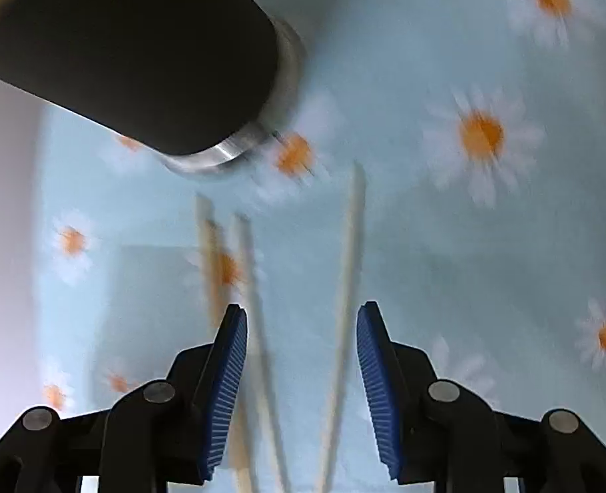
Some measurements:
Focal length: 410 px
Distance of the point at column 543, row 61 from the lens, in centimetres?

17.0

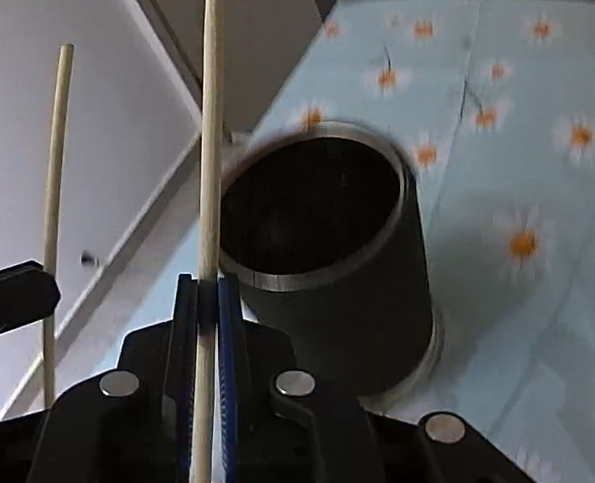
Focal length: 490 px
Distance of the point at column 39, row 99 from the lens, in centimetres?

132.3

